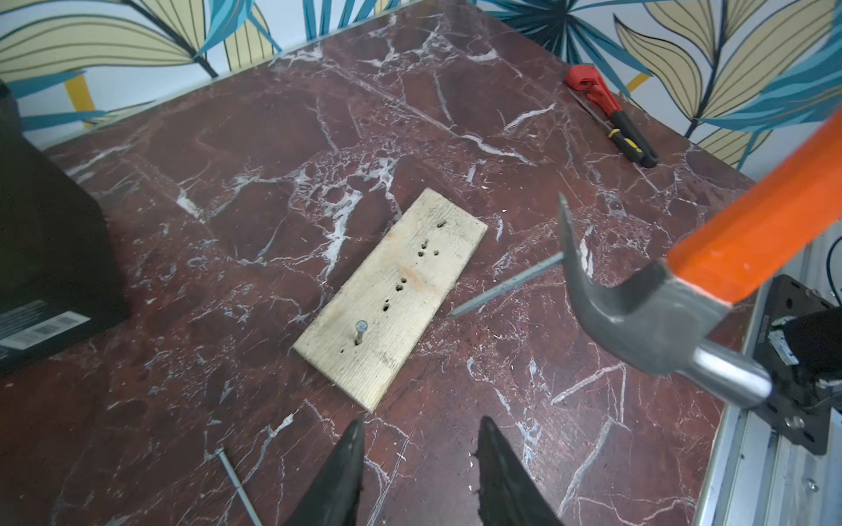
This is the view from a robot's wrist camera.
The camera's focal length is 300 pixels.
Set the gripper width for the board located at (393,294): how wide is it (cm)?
About 7.9 centimeters, judging by the image.
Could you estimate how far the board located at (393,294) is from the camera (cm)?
It's 26.6 centimeters away.
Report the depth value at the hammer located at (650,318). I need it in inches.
4.4 inches or so.
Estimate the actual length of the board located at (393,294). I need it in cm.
Estimated 19.9 centimeters.
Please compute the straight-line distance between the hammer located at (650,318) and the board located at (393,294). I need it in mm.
190 millimeters or so.
